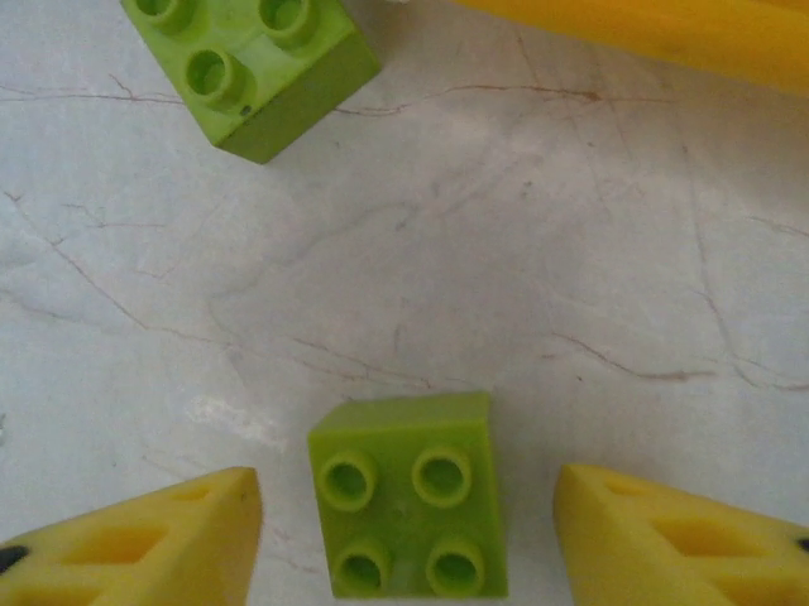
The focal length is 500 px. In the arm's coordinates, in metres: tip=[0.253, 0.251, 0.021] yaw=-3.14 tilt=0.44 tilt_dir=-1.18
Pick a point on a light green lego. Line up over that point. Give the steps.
Light green lego: at (410, 504)
Where the gripper would land: (406, 491)
Error right in the image ≈ 0.002 m
Error up in the image ≈ 0.002 m
Image right, in the arm's axes = (cos(yaw), sin(yaw)) = (cos(-3.14), sin(-3.14)) = (-1.000, -0.002)
Image up, in the arm's axes = (-sin(yaw), cos(yaw)) = (0.002, -1.000)
Move = error right × image right + error up × image up = 0.002 × (-1.000, -0.002) + 0.002 × (0.002, -1.000) = (-0.002, -0.002) m
Target = tip + move = (0.253, 0.251) + (-0.002, -0.002) = (0.251, 0.249) m
Length of the move = √((-0.002)² + (-0.002)²) = 0.003 m
Lined up before the move (within 0.02 m)? 0.003 < 0.02, so yes
